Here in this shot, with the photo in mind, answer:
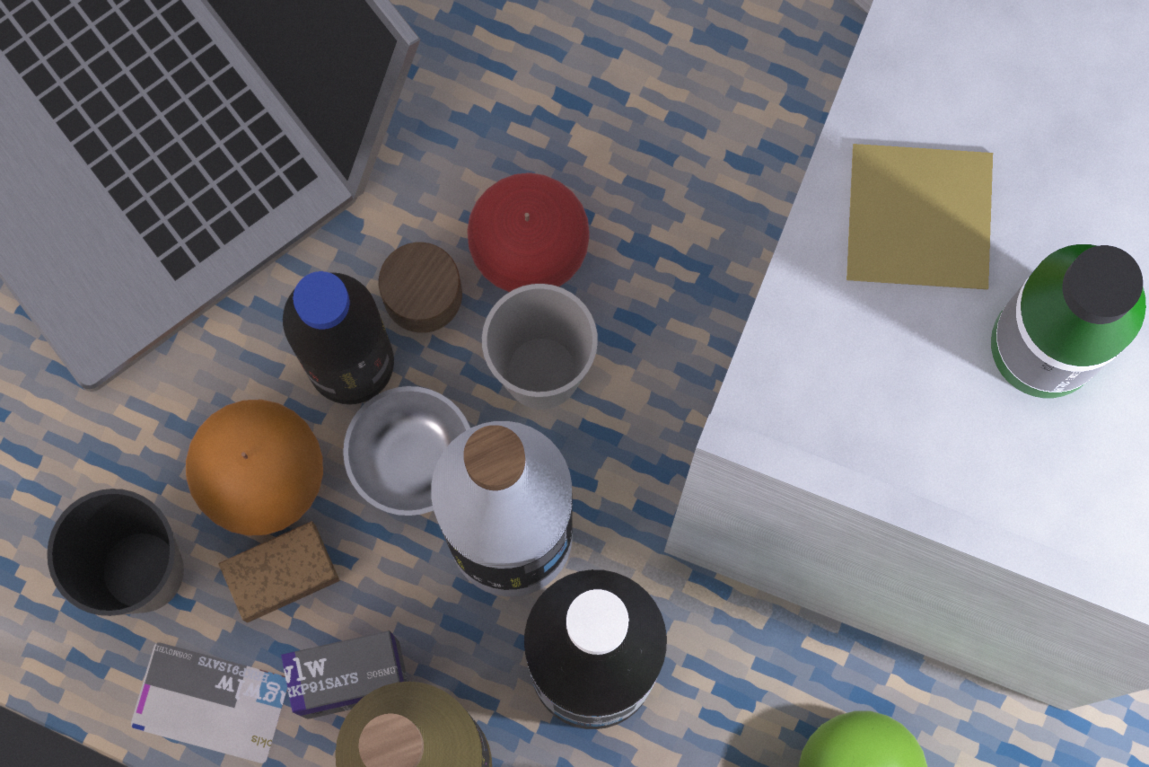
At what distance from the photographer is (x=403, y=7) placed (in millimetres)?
1479

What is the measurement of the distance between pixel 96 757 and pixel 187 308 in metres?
0.712

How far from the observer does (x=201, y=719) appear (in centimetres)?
138.9

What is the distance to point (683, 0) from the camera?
1480 mm

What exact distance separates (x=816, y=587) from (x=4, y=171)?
1.887 ft

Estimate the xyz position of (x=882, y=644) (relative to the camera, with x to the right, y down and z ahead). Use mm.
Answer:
(189, 160, 1399)

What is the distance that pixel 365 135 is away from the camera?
1379mm

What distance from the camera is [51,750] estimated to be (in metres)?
2.008

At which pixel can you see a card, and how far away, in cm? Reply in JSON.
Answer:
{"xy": [210, 702], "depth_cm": 139.1}

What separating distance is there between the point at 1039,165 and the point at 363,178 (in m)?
0.501

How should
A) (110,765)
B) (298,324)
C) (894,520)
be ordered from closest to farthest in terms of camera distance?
(894,520), (298,324), (110,765)

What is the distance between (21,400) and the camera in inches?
56.26

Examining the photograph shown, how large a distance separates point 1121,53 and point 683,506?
1.071 ft

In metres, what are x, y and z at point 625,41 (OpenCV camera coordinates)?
(0.033, -0.220, 1.475)

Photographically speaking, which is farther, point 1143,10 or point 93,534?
point 93,534

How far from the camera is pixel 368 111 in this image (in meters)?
1.357

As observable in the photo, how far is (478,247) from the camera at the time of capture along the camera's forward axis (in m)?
1.394

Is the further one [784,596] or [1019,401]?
[784,596]
